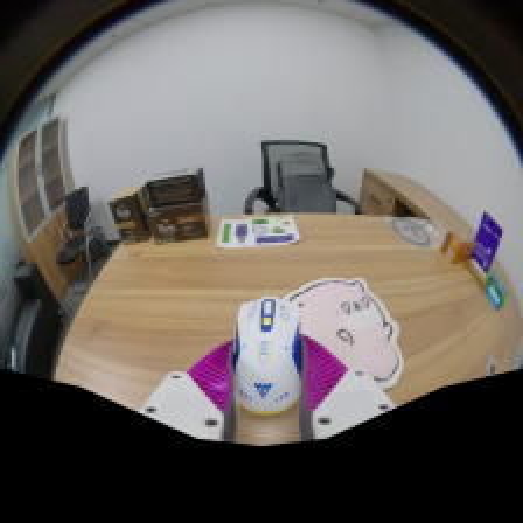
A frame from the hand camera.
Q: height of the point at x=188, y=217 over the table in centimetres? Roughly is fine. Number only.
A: 7
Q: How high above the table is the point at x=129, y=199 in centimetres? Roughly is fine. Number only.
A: 14
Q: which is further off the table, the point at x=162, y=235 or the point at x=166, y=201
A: point at x=166, y=201
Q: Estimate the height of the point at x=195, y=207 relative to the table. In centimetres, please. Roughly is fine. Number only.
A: 9
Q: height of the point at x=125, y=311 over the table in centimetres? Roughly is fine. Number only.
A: 0
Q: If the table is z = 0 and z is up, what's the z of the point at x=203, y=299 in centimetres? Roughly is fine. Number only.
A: 0
